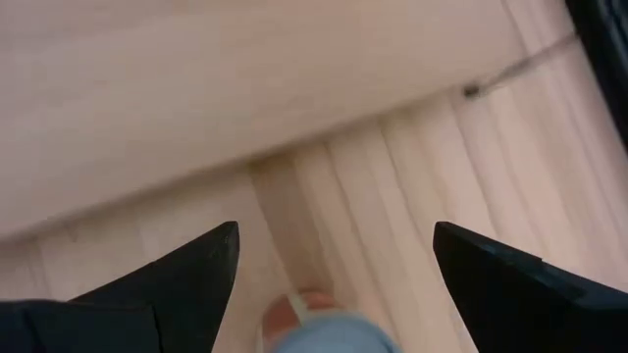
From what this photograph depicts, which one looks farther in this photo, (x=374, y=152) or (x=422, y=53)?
(x=374, y=152)

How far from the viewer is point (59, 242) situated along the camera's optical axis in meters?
0.162

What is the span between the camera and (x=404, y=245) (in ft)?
0.651

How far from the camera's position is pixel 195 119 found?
0.467 feet

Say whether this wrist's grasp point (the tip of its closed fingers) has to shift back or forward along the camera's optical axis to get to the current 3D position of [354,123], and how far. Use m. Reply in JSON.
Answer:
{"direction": "forward", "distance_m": 0.050}

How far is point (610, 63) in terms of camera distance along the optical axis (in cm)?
23.3

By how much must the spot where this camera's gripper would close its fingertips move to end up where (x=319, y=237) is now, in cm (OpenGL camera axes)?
(-0.6, -1.6, -7.9)

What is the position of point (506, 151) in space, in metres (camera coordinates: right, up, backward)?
(0.137, 0.019, -0.222)

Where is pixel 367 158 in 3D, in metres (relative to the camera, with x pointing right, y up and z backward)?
(0.035, 0.013, -0.201)

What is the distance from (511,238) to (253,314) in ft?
0.575

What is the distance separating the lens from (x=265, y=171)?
0.187 metres

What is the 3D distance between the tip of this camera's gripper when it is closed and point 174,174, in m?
0.079

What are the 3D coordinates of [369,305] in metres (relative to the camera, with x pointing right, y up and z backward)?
(0.034, -0.075, -0.189)

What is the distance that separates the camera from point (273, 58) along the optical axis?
0.499 ft

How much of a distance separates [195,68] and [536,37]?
251 millimetres

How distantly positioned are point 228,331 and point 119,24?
0.161 meters

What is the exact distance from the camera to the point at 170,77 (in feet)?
0.469

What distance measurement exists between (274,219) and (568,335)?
14.3 centimetres

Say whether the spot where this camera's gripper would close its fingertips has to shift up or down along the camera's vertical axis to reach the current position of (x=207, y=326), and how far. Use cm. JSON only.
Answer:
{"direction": "down", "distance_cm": 1.8}

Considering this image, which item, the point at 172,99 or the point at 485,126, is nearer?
the point at 172,99

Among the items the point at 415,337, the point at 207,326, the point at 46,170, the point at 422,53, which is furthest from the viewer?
the point at 415,337

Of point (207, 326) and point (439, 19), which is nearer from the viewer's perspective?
point (207, 326)

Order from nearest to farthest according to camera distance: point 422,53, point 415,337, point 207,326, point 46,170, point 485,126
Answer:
point 207,326 < point 46,170 < point 422,53 < point 415,337 < point 485,126

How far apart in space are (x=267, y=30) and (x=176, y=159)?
2.95 inches

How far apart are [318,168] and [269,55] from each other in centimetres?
7.1

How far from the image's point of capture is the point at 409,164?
20.6cm

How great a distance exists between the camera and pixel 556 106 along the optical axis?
0.236 metres
